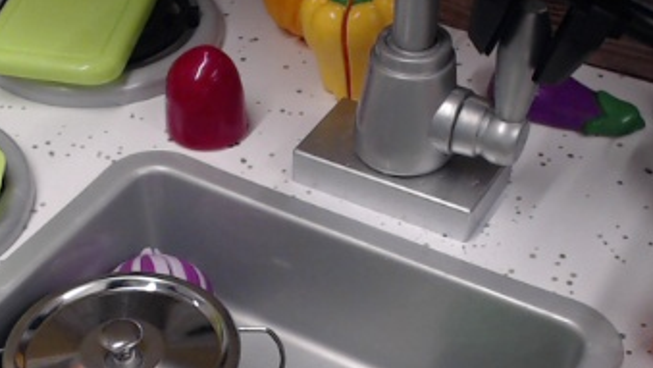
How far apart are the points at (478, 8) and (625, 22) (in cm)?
5.6
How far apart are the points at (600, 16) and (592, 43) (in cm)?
1.4
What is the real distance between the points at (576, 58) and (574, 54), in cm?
0.2
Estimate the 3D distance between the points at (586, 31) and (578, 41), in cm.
0.6
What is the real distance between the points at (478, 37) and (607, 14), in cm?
5.7
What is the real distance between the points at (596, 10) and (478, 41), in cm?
5.4
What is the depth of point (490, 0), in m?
0.452
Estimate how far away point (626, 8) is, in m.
0.439
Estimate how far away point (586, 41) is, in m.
0.446
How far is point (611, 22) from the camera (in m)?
0.434
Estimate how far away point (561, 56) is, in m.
0.459
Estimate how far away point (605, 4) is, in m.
0.434
